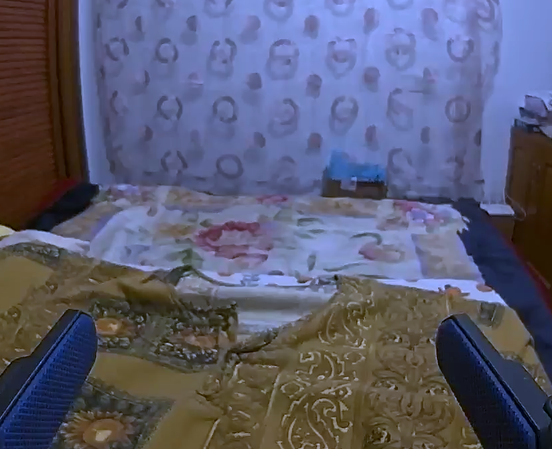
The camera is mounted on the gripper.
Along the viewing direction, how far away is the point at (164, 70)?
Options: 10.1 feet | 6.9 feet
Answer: 6.9 feet
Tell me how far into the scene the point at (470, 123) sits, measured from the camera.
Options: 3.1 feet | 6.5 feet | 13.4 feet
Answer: 6.5 feet
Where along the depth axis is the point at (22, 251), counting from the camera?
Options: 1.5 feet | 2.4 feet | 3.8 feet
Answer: 1.5 feet
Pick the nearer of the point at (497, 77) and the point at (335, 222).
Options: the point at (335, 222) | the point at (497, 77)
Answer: the point at (335, 222)
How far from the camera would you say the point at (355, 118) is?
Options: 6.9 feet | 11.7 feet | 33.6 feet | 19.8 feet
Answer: 6.9 feet
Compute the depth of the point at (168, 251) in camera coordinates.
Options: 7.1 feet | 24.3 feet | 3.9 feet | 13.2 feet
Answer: 3.9 feet
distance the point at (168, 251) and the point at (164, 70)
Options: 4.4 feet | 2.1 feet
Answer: 4.4 feet
